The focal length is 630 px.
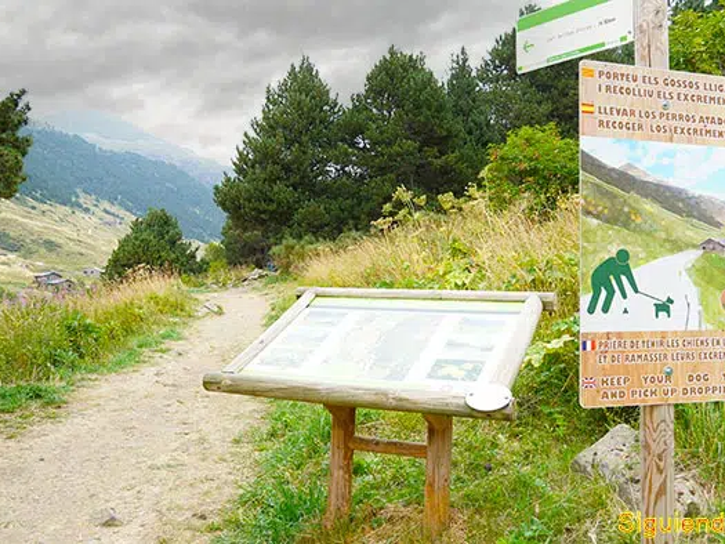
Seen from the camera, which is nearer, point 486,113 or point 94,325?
point 94,325

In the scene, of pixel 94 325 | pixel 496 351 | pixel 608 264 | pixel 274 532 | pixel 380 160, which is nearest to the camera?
pixel 608 264

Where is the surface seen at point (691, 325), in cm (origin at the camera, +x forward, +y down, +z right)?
(210, 18, 112)

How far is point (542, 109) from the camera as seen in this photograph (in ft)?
73.7

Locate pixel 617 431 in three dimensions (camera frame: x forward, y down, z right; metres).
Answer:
(3.12, 0.80, 1.29)

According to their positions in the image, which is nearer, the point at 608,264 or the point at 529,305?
the point at 608,264

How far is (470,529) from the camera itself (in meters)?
2.65

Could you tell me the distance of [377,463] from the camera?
3.67 metres

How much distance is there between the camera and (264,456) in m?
4.15

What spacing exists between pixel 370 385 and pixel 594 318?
0.83 meters

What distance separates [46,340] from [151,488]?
3.78 meters

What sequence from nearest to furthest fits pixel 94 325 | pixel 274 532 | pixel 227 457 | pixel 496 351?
pixel 496 351
pixel 274 532
pixel 227 457
pixel 94 325

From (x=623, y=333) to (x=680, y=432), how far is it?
1.28 metres

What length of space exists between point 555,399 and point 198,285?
18278 millimetres

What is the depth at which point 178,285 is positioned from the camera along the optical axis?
13099 millimetres

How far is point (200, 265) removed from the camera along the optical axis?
25772mm

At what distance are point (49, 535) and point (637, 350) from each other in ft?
9.93

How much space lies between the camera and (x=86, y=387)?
6.24m

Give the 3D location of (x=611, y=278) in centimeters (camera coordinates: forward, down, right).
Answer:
(205, 2, 82)

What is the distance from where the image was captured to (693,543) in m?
2.35

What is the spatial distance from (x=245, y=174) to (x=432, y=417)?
2310cm

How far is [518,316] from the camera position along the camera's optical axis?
266cm
